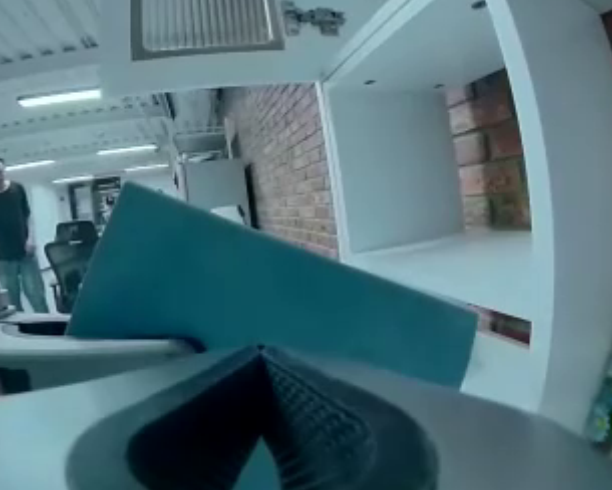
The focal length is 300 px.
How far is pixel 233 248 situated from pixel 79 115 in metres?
4.258

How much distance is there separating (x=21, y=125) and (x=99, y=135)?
121.1 cm

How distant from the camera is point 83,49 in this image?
2120 millimetres

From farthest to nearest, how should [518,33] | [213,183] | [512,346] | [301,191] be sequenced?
[213,183] → [301,191] → [512,346] → [518,33]

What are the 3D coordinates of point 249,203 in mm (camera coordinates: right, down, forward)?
(-461, -336, 2450)

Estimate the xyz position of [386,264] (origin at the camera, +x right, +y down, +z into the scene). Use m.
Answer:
(0.092, 0.023, 0.348)

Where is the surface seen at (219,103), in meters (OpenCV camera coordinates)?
(-0.943, -1.562, 3.036)

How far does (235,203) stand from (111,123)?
2.268m

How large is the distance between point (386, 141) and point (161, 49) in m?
0.341

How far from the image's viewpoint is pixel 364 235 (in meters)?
0.425

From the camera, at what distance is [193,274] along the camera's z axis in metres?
0.129

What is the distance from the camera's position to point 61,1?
1.429m

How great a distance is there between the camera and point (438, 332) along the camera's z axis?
165 millimetres

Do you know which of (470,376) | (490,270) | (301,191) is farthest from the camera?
(301,191)

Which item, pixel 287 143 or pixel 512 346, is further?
pixel 287 143

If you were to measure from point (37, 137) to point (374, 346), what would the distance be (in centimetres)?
473.3

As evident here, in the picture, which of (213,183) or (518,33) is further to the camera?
(213,183)

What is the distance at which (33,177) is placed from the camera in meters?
3.111

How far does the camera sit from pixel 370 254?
1.357 feet

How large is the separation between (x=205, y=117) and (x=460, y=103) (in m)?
3.167

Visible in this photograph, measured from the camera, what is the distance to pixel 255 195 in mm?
2386

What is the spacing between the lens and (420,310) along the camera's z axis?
6.40 inches

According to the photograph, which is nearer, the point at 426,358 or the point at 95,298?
the point at 95,298
